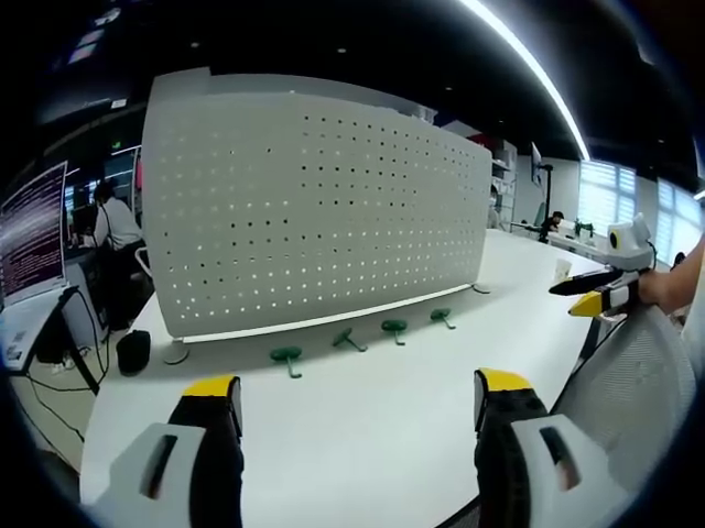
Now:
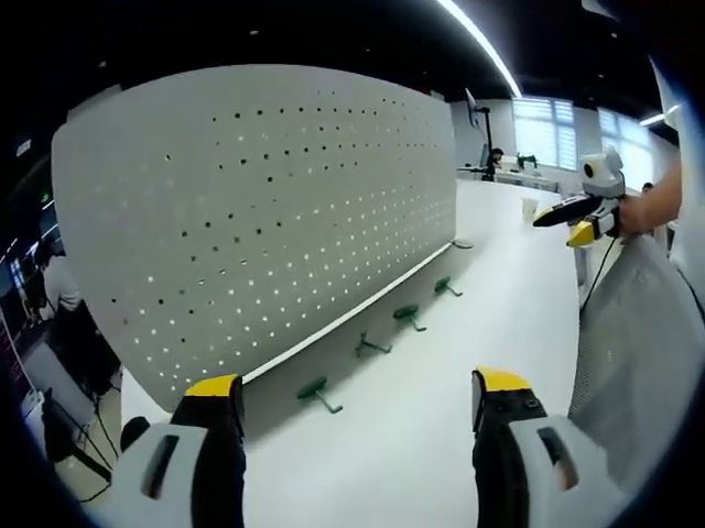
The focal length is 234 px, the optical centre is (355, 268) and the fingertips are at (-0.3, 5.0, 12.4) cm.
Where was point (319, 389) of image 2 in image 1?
[291, 357]
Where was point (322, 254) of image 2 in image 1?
[335, 256]
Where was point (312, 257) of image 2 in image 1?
[324, 255]
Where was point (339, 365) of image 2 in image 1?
[316, 347]
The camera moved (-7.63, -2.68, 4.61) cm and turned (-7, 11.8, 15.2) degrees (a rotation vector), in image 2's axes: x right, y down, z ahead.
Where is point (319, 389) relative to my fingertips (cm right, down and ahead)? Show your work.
Match in image 1: (291, 357)
Lens distortion: small
Corrected for the turn = (291, 357) rotated by (7, -11.8, -15.2) degrees = (264, 351)
Disparity in x = 264 − 319 = -55 px
Pixels from centre = 264 − 355 = -91 px
Depth = (focal length × move right − pixels from centre × move ahead) / disparity = (234 × (-7.63) − (-91) × 4.61) / (-55) = (-1785.42 − (-419.51)) / (-55) = -1365.91 / (-55) = 24.8 cm
Right of the camera ≈ -4.3 cm
Down from the camera ≈ 14.3 cm
From the fingertips = (right, down, depth) − fingertips = (-4.3, 14.3, 24.8) − (-0.3, 5.0, 12.4) = (-4.0, 9.3, 12.4) cm
Between the fingers? no
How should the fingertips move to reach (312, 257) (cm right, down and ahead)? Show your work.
Match in image 1: (324, 255)
Lens distortion: small
Corrected for the turn = (324, 255) rotated by (7, -11.8, -15.2) degrees = (266, 241)
Disparity in x = 266 − 312 = -46 px
Pixels from centre = 266 − 355 = -89 px
Depth = (focal length × move right − pixels from centre × move ahead) / disparity = (234 × (-7.63) − (-89) × 4.61) / (-46) = (-1785.42 − (-410.29)) / (-46) = -1375.13 / (-46) = 29.9 cm
Right of the camera ≈ -5.7 cm
Down from the camera ≈ -1.4 cm
From the fingertips = (right, down, depth) − fingertips = (-5.7, -1.4, 29.9) − (-0.3, 5.0, 12.4) = (-5.4, -6.4, 17.5) cm
Between the fingers? no
